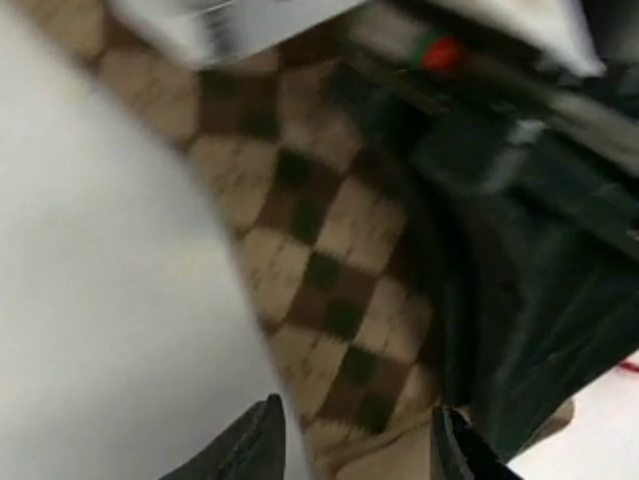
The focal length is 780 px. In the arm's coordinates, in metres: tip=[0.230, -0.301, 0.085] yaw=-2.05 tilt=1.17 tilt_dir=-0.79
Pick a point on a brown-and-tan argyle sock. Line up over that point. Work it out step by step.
Brown-and-tan argyle sock: at (312, 209)
Where the gripper would land: (202, 434)
Gap right in the image ≈ 0.024 m
Gap up in the image ≈ 0.064 m
Image right, in the arm's axes = (cos(yaw), sin(yaw)) = (cos(-2.05), sin(-2.05)) = (-0.461, -0.887)
Image up, in the arm's axes = (-sin(yaw), cos(yaw)) = (0.887, -0.461)
Move = gap right × image right + gap up × image up = 0.024 × (-0.461, -0.887) + 0.064 × (0.887, -0.461) = (0.046, -0.051) m
Target = tip + move = (0.230, -0.301) + (0.046, -0.051) = (0.276, -0.352) m
Length of the move = √(0.046² + (-0.051)²) = 0.069 m
Already lined up (within 0.02 m)? 0.069 ≥ 0.02, so no
